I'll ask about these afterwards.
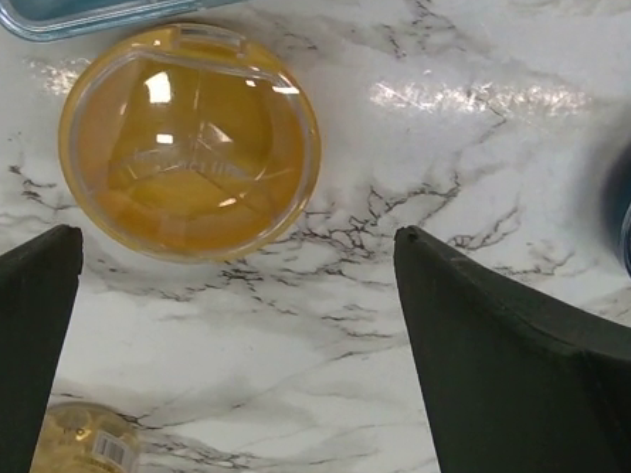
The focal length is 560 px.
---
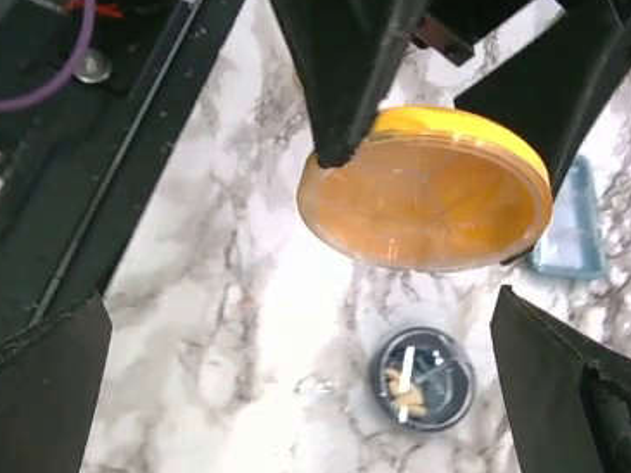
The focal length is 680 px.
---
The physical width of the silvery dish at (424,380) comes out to 74 mm.
